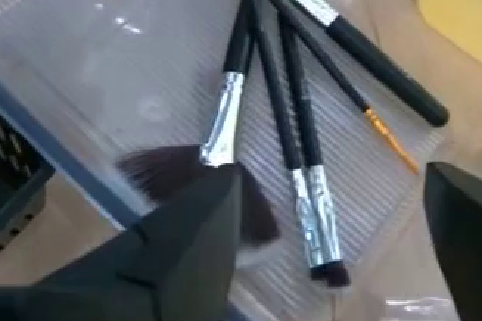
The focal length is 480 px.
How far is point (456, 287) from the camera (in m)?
0.09
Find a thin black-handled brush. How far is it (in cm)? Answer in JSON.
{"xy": [332, 271], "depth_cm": 20.3}
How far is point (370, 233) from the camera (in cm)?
21.3
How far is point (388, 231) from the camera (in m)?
0.21
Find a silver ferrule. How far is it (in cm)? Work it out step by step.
Position in the image: (319, 189)
Edge pixels: (314, 167), (335, 259)
Size in pixels = sqrt((335 - 314)**2 + (259 - 167)**2) = 94 px
Real size ~ 4.1 cm
Distance = focal length * real size / size in pixels = 480 * 4.1 / 94 = 20.9 cm
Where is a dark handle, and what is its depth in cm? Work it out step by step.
Position in the image: (345, 34)
Edge pixels: (332, 22), (445, 123)
Size in pixels = sqrt((445 - 332)**2 + (123 - 22)**2) = 152 px
Real size ~ 7.7 cm
Distance = focal length * real size / size in pixels = 480 * 7.7 / 152 = 24.3 cm
